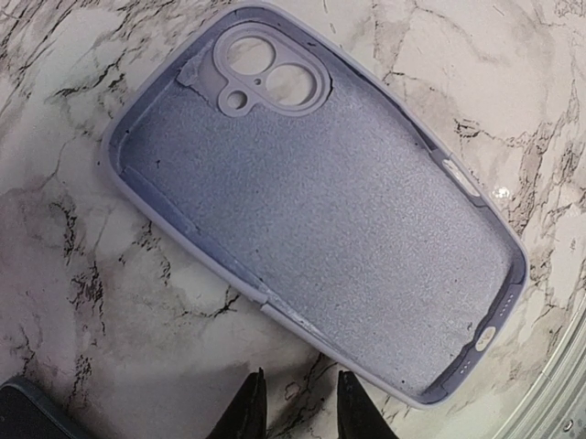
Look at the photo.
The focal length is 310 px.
**Question:** does the camera sit more than 6 cm from the surface at [289, 202]
Format: JSON
**Answer:** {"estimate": true}

**Question:** distance from camera to the surface at [132, 263] in centimeters? Round it. Format: JSON
**Answer:** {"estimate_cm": 9}

**Question:** From this vantage point, how far off is the surface at [524, 111] in centimeters? Round it. Format: JSON
**Answer:** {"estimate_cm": 11}

**Question:** How far apart, point to point, are the surface at [419, 154] and the surface at [52, 106] in centimeters? Round it. Format: JSON
**Answer:** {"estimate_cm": 13}

**Question:** Looking at this photo, what's the depth of the surface at [52, 106] in centimeters? Round it. Format: JSON
**Answer:** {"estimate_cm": 8}

**Question:** For this image, determine the depth of the surface at [419, 154]. [centimeters] Round it. Format: JSON
**Answer:** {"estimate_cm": 10}

**Question:** how far between the surface at [289, 202] and the surface at [524, 111]
[centimeters] Round it. Format: JSON
**Answer:** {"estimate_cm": 12}

